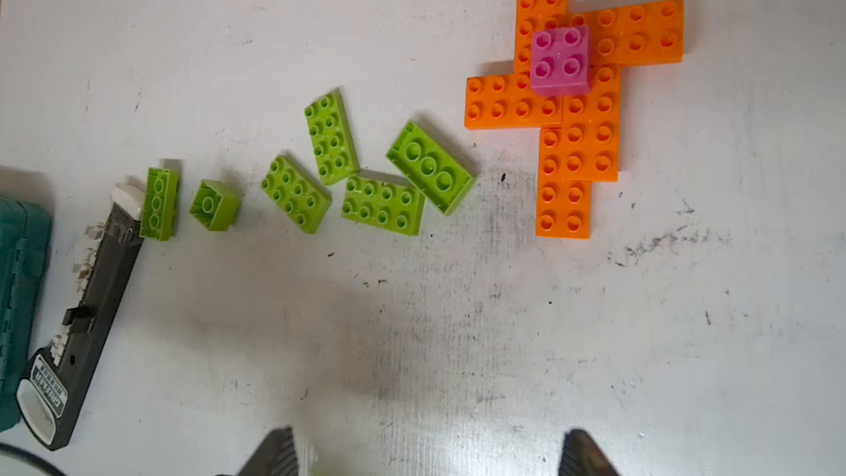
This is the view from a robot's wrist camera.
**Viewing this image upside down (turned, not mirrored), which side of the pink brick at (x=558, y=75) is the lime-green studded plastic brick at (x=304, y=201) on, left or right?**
right

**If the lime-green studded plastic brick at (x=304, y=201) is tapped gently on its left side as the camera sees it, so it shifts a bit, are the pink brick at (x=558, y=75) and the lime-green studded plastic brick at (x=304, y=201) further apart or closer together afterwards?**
closer together

